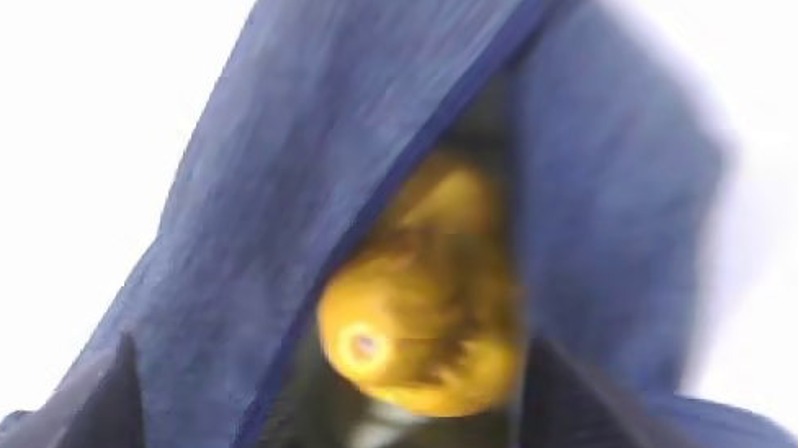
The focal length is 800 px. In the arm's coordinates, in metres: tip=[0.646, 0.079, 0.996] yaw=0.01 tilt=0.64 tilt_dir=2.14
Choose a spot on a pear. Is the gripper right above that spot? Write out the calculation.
Pear: at (424, 327)
Spot straight below the gripper: (426, 369)
Offset right in the image: about 0.000 m
Offset up in the image: about 0.010 m
Image right, in the arm's axes = (cos(yaw), sin(yaw)) = (cos(0.01), sin(0.01)) = (1.000, 0.010)
Image up, in the arm's axes = (-sin(yaw), cos(yaw)) = (-0.010, 1.000)
Move = offset right * image right + offset up * image up = 0.000 * (1.000, 0.010) + 0.010 * (-0.010, 1.000) = (0.000, 0.010) m
New position = tip + move = (0.646, 0.079) + (0.000, 0.010) = (0.646, 0.089) m
Distance to move = sqrt(0.000^2 + 0.010^2) = 0.010 m
Lined up (within 0.02 m)? 0.010 < 0.02, so yes
